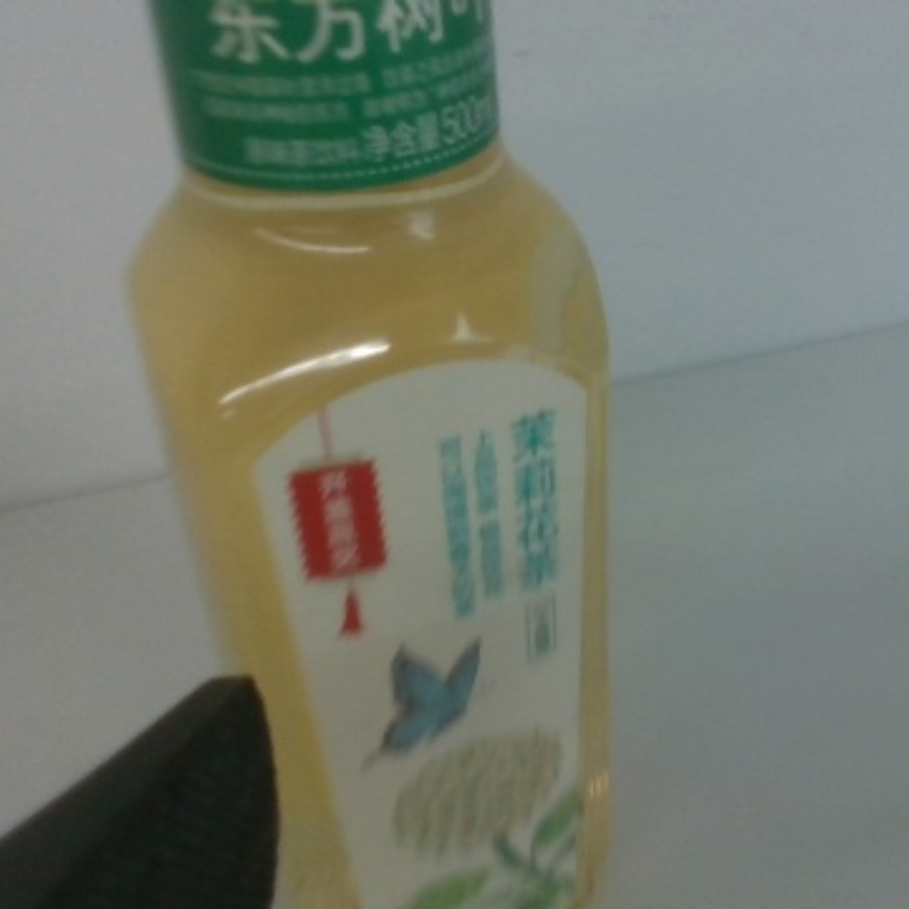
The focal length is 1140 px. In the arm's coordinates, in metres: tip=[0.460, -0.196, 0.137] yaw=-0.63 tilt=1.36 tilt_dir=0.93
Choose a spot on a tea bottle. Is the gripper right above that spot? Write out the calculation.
Tea bottle: pixel (390, 503)
Spot straight below the gripper: below the image
Offset right in the image ≈ -0.033 m
Offset up in the image ≈ 0.059 m
Image right, in the arm's axes = (cos(yaw), sin(yaw)) = (cos(-0.63), sin(-0.63)) = (0.808, -0.589)
Image up, in the arm's axes = (-sin(yaw), cos(yaw)) = (0.589, 0.808)
Move = offset right · image right + offset up · image up = -0.033 · (0.808, -0.589) + 0.059 · (0.589, 0.808) = (0.008, 0.067) m
Goal = tip + move = (0.460, -0.196) + (0.008, 0.067) = (0.468, -0.129) m
Distance to move = √(0.008² + 0.067²) = 0.067 m
Lined up (within 0.02 m)? 0.067 ≥ 0.02, so no
